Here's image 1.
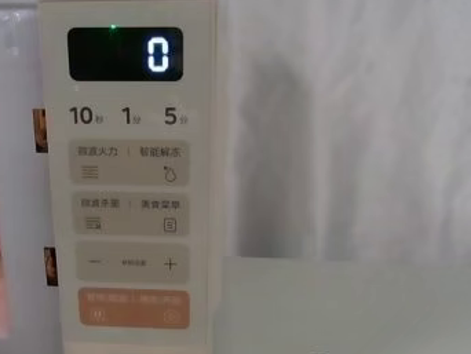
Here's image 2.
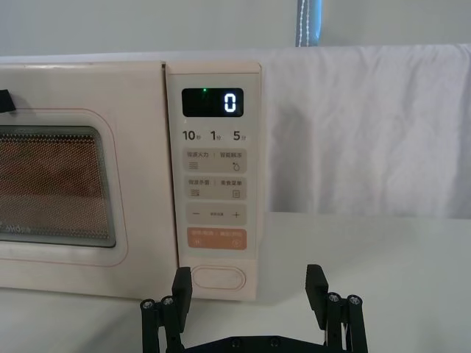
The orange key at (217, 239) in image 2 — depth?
28.8 cm
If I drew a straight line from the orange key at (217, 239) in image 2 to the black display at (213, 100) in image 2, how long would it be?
13.3 cm
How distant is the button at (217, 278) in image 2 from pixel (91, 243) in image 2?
14.1 cm
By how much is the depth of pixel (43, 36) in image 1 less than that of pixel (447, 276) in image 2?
12.8 cm
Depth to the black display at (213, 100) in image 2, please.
24.6 cm
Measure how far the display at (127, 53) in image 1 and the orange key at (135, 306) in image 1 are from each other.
13.0 cm
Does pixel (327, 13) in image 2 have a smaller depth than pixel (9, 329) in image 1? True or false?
False
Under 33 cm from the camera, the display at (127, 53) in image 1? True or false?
True
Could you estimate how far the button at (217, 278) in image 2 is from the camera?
30.3 cm
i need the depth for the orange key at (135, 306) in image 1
28.1 cm
